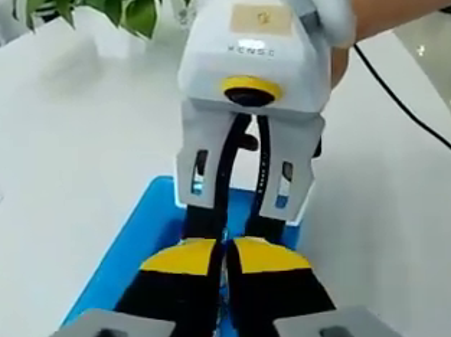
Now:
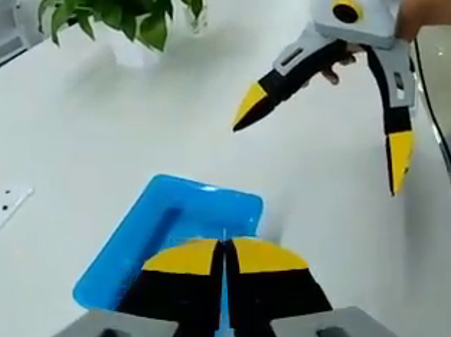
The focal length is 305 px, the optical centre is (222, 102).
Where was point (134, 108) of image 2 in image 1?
[119, 101]
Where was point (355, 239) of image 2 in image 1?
[396, 239]
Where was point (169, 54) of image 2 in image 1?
[157, 42]
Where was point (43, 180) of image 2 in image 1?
[14, 184]
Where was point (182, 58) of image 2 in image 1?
[170, 49]
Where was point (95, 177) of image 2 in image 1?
[76, 180]
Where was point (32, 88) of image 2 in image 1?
[5, 83]
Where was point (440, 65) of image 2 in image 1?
[423, 65]
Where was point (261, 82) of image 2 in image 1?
moved
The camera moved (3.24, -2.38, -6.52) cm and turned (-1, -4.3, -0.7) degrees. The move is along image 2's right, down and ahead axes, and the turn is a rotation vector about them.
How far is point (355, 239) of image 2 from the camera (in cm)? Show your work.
Match in image 1: (396, 239)
Lens distortion: too large to triangulate
Depth: about 28.1 cm
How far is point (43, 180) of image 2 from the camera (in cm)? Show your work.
Match in image 1: (14, 184)
Lens distortion: too large to triangulate
Depth: about 38.7 cm
